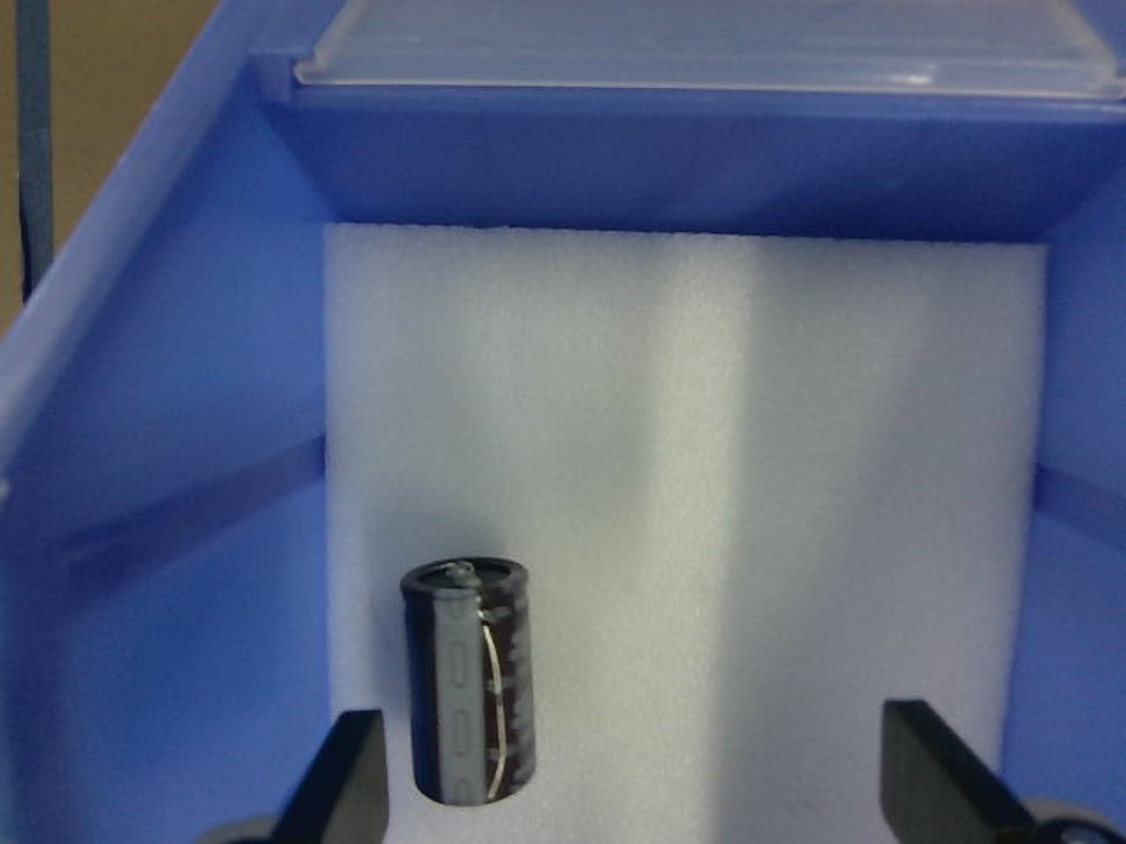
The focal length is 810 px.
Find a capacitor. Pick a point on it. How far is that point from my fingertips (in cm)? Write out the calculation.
Where the fingertips would meet: at (628, 722), depth ≈ 16.0 cm
Capacitor: at (467, 602), depth ≈ 19.9 cm
Forward = object depth − fingertip depth = 19.9 − 16.0 = 3.9 cm
Right of the fingertips ≈ -3.7 cm
Down from the fingertips ≈ -1.5 cm
Distance = √(forward² + right² + down²) = √(3.9² + (-3.7)² + (-1.5)²) = 5.6 cm
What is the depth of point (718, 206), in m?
0.194
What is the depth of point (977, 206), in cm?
18.8
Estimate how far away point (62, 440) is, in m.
0.119
